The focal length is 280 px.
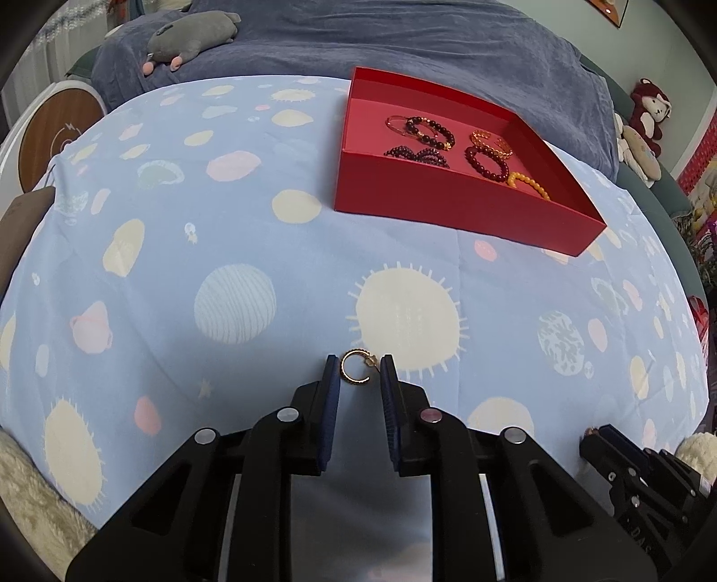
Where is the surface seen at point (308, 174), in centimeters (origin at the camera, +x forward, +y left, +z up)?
(20.1, 4.0, 9.1)

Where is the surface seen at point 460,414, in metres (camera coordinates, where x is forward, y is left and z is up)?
(0.124, -0.052, -0.063)

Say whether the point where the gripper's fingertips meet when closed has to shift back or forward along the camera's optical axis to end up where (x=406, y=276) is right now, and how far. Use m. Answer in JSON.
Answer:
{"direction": "forward", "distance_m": 0.033}

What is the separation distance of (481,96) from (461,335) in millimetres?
935

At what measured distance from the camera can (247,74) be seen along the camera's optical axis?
0.612m

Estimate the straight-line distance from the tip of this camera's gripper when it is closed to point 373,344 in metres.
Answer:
0.014

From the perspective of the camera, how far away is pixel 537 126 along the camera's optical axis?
716 mm

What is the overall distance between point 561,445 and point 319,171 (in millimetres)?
265

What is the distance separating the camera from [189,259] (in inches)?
5.73

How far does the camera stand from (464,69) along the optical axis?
2.619 ft

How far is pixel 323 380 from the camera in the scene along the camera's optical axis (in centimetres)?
10.2

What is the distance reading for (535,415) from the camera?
0.127 metres

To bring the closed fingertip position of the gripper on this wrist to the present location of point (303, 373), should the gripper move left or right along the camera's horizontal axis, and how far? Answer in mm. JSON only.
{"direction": "left", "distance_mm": 26}

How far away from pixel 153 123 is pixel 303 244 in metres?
0.318

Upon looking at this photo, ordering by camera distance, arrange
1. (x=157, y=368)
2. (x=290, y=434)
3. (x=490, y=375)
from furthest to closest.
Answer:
(x=490, y=375), (x=157, y=368), (x=290, y=434)

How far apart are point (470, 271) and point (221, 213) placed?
0.175m

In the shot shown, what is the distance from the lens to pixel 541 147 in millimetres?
256

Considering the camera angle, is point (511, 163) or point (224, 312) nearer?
point (224, 312)

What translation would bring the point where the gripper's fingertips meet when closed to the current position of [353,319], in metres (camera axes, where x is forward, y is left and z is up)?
(0.013, 0.003, 0.020)

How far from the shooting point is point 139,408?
0.315 ft

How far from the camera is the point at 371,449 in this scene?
11.1 cm

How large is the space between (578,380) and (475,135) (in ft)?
1.044

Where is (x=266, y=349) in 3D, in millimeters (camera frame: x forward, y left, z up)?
(128, 45, -29)

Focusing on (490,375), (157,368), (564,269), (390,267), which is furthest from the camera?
(564,269)

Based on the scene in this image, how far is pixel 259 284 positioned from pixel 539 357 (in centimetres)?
17.8

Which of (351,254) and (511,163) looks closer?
(351,254)
